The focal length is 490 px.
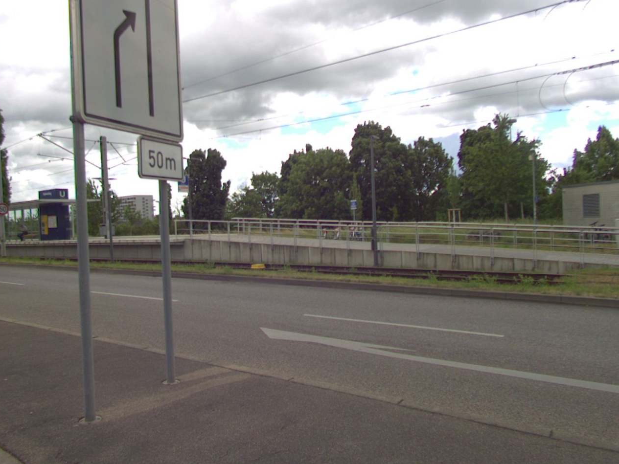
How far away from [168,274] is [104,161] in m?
18.4

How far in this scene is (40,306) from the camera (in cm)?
930

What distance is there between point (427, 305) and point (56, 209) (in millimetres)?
30614

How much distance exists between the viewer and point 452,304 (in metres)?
9.20

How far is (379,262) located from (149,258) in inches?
502

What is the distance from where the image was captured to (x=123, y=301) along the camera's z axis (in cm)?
978

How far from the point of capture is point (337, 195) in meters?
42.6

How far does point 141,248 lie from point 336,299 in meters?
18.2

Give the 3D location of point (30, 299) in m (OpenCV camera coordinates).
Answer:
(-6.24, 1.48, 10.32)

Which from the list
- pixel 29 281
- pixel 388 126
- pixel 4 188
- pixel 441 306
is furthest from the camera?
pixel 388 126

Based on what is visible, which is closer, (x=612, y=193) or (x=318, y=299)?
(x=318, y=299)

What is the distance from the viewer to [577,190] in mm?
31735

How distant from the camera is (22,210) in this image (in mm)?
35703

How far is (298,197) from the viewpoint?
46.5 meters

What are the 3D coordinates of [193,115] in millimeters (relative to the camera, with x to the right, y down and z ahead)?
(-1034, -1007, 4223)

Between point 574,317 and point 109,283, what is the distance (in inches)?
436

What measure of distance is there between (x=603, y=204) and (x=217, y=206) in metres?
38.1

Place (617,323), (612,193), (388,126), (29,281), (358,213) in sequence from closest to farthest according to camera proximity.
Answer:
(617,323)
(29,281)
(612,193)
(358,213)
(388,126)

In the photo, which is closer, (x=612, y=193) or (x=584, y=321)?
(x=584, y=321)

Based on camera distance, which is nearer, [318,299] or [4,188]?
[318,299]

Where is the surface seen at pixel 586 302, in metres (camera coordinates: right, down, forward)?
(4.75, 1.18, 9.14)

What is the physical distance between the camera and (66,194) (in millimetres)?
32963

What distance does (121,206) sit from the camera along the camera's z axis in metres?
53.0
